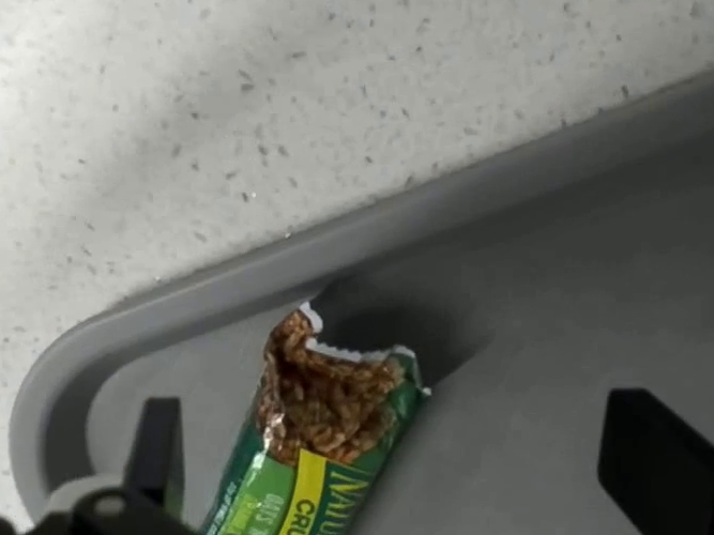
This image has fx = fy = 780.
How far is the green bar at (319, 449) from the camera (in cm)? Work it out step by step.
Actual size ≈ 4.1 cm
Edges: (248, 415), (378, 478)
Apparent size = √((378 − 248)² + (478 − 415)²) = 144 px
Distance = focal length × actual size / apparent size = 780 × 4.1 / 144 = 22.2 cm
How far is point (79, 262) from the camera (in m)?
0.235
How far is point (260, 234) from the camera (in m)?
0.224
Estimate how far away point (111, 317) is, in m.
0.222
